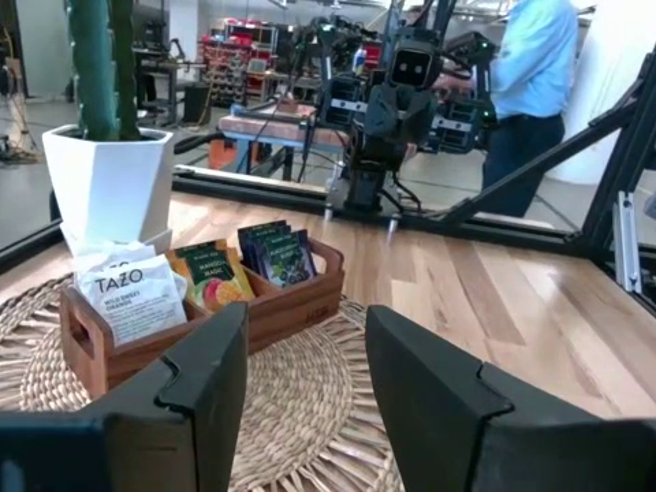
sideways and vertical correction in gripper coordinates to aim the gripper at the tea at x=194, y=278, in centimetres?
8.0 cm to the left, 9.6 cm down.
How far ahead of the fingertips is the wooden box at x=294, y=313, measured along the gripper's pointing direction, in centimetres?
Around 25.2 cm.
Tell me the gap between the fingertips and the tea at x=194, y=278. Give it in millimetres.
Around 277 mm.
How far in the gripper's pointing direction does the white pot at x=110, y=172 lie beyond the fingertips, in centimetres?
Around 37.1 cm.
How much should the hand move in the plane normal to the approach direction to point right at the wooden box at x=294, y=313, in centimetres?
0.5 cm to the right, 13.2 cm down.
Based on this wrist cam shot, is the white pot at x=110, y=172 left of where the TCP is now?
Yes.
